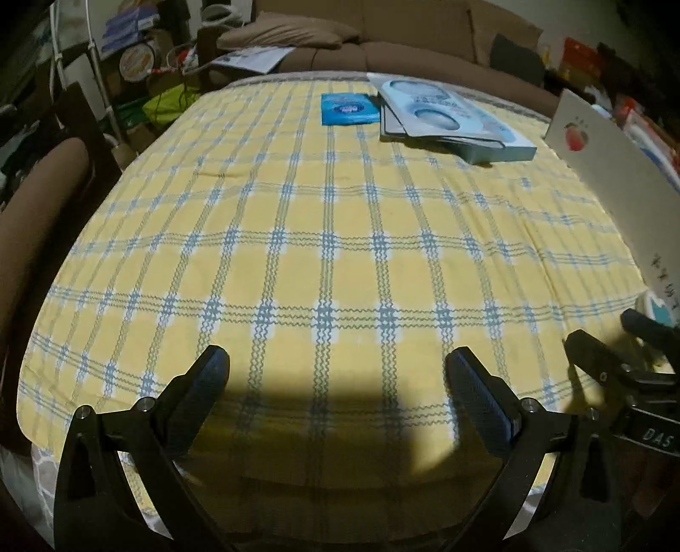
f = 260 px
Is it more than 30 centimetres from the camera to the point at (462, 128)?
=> no
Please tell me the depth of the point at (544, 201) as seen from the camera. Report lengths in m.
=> 0.189 metres
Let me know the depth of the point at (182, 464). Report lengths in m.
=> 0.076 metres
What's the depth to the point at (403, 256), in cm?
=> 14.1 centimetres
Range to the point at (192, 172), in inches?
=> 7.5 inches
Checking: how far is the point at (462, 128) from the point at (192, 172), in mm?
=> 250 millimetres
